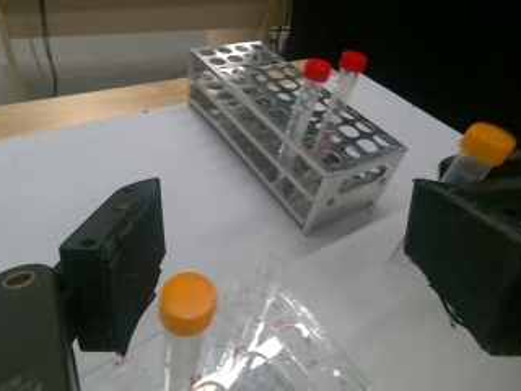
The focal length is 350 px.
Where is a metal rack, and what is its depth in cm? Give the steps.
Position in the image: (245, 82)
Opposite edges: (189, 70), (373, 203)
Size in the image = sqrt((373 - 189)^2 + (203 - 70)^2) = 227 px
Physical size ≈ 26.0 cm
Distance from the camera = focal length * physical size / size in the image = 350 * 26.0 / 227 = 40.1 cm
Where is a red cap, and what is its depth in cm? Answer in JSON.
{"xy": [316, 69], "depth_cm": 27.0}
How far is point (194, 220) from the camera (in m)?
0.32
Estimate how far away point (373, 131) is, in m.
0.34
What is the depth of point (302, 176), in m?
0.31
